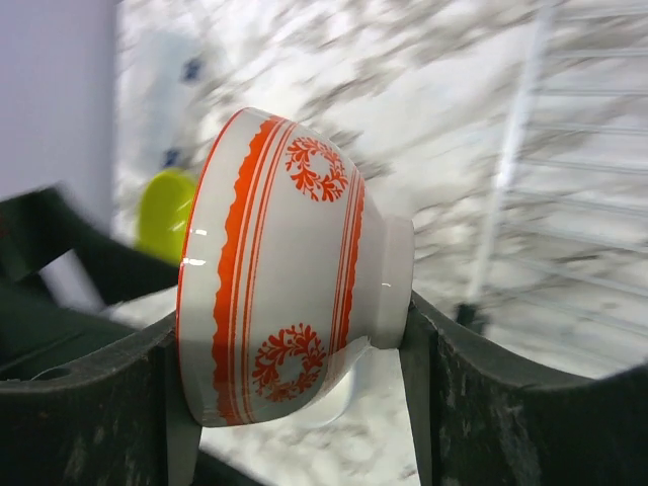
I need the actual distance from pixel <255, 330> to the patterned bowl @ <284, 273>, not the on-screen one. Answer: 1.5 centimetres
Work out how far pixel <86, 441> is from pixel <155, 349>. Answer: 2.8 centimetres
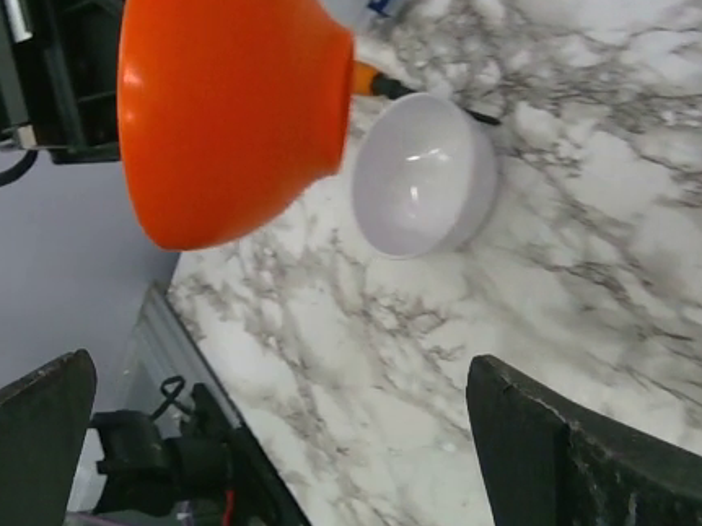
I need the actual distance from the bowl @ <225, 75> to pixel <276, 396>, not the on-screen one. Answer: 46.4 centimetres
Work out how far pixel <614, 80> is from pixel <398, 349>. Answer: 23.2 centimetres
